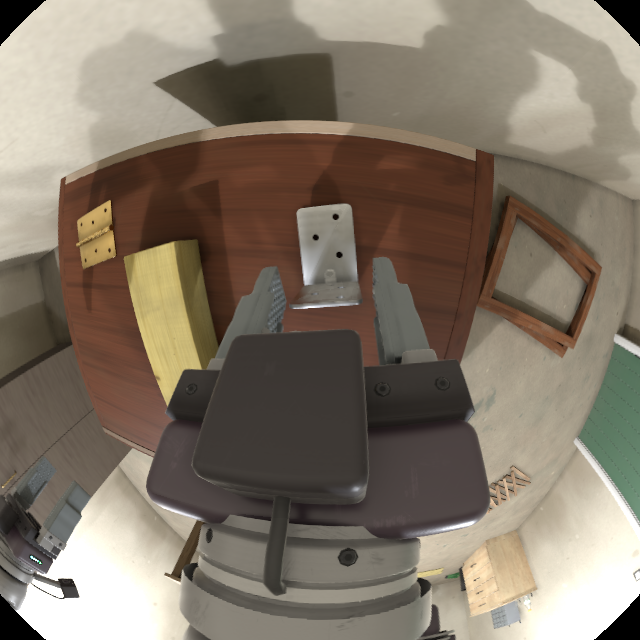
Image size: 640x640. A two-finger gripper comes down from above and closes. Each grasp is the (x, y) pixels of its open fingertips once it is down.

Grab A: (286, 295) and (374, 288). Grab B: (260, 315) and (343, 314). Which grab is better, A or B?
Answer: A

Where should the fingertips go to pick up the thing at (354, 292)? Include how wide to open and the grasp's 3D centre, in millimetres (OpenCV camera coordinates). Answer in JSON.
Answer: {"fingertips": [[327, 271], [331, 310]], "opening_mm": 26, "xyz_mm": [6, -18, 161]}

